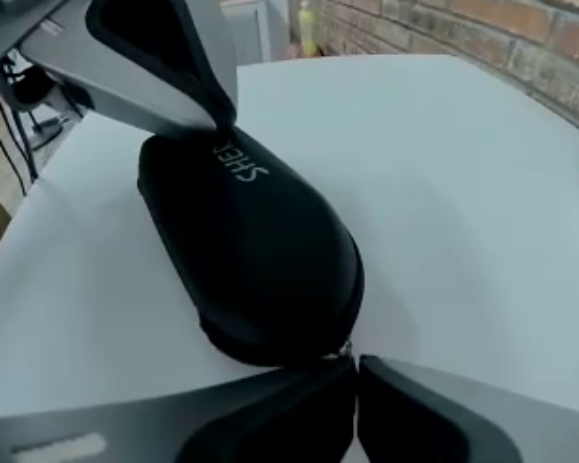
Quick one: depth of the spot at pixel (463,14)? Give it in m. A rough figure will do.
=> approximately 0.36 metres
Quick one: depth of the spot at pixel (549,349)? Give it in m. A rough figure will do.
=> approximately 0.09 metres
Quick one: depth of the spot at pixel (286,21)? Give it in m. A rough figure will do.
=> approximately 2.09 metres
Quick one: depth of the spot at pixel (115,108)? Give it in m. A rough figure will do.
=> approximately 0.12 metres
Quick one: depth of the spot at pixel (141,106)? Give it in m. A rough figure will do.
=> approximately 0.11 metres
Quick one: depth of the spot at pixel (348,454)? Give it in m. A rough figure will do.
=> approximately 0.10 metres
